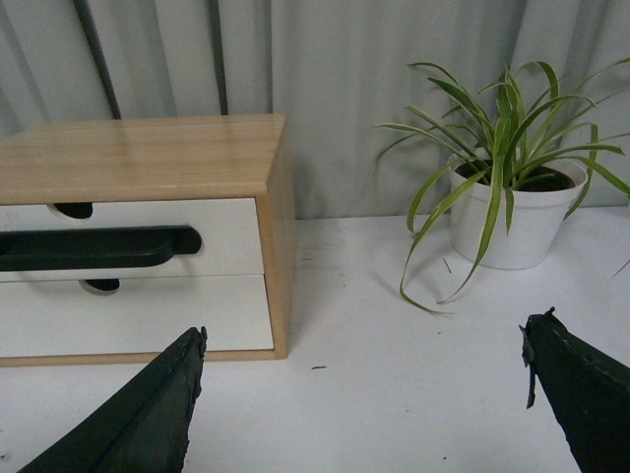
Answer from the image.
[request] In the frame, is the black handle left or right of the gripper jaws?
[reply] left
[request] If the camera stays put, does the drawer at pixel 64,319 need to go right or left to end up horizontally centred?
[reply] right
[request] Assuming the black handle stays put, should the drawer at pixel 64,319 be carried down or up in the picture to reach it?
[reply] up
